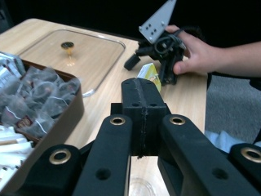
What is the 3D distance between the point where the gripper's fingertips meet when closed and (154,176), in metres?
0.205

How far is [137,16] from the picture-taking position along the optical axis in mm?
600

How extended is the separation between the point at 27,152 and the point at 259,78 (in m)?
0.478

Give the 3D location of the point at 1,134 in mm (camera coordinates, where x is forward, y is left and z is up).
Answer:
(234, 177, -50)

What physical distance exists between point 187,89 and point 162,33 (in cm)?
14.9

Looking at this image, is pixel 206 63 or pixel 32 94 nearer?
pixel 32 94

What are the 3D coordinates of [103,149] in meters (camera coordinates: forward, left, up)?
(0.061, 0.009, -0.018)

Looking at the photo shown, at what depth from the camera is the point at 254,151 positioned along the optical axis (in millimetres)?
63

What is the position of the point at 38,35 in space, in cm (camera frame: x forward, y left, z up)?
(52.1, 27.7, 18.8)

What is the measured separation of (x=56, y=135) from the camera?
0.254 m

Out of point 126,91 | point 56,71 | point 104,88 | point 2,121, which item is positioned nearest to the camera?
point 126,91

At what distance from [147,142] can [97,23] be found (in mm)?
686

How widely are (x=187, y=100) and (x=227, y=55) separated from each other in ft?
0.387

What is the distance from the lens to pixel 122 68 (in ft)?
1.458

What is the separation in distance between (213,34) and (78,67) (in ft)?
1.422

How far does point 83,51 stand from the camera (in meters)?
0.479

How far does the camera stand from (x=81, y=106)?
12.47 inches

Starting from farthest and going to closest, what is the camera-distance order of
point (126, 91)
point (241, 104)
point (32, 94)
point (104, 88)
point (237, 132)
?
1. point (241, 104)
2. point (237, 132)
3. point (104, 88)
4. point (32, 94)
5. point (126, 91)

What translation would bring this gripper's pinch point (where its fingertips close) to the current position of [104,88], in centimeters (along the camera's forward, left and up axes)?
(28.2, 5.8, 1.6)

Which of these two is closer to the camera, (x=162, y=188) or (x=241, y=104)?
(x=162, y=188)

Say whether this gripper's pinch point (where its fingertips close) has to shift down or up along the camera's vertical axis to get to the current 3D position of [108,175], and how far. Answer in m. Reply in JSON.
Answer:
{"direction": "down", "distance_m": 0.028}

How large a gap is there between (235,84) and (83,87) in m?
1.418

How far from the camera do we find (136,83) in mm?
134

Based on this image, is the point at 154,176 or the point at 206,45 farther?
the point at 206,45

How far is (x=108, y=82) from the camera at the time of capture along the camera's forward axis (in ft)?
1.322

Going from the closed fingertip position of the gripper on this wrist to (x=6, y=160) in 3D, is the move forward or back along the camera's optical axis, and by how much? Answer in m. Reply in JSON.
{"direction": "forward", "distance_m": 0.105}

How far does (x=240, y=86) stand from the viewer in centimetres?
142.1
